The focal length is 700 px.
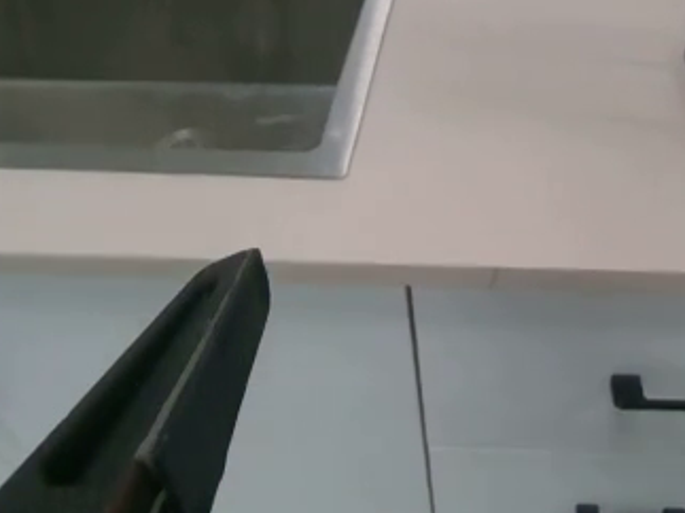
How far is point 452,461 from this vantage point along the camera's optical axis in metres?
0.584

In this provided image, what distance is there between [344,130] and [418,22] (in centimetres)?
14.6

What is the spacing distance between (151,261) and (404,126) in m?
0.176

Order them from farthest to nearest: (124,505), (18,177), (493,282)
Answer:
1. (18,177)
2. (493,282)
3. (124,505)

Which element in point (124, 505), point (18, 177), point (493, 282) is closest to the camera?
point (124, 505)

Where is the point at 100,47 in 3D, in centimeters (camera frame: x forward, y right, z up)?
(86.2, -26.9, 23.6)

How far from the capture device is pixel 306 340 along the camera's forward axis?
0.463 m

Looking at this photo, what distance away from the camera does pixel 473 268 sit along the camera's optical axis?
36.8cm

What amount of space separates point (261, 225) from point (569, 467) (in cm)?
34.9

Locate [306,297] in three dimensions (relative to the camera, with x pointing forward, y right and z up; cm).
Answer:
(42.2, -2.1, -2.5)

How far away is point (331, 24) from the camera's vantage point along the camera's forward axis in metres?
0.773

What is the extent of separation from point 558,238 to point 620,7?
0.898ft

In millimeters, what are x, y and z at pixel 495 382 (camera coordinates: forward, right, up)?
(475, 107, -89)

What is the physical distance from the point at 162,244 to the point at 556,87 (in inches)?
10.91

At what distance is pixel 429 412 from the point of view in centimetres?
52.1

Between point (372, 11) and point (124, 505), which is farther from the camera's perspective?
point (372, 11)

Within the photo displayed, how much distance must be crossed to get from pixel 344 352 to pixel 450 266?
128 millimetres

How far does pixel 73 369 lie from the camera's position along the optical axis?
536 mm

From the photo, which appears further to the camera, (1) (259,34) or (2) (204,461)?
(1) (259,34)

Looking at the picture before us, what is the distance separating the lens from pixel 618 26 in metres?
0.518

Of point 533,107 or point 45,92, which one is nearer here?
point 533,107

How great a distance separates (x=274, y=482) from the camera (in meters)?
0.671

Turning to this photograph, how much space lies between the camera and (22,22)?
85.8 cm
